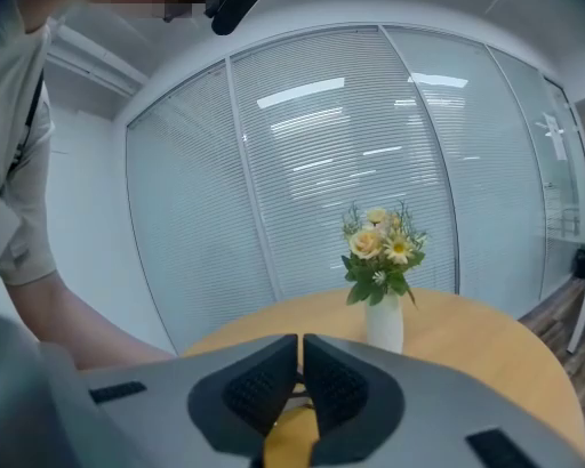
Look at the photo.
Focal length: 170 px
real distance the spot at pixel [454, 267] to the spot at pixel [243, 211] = 1.255 m.
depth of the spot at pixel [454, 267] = 0.759 m.
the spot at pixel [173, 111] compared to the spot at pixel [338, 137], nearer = The spot at pixel [338, 137].
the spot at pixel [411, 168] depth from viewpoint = 0.772 m.
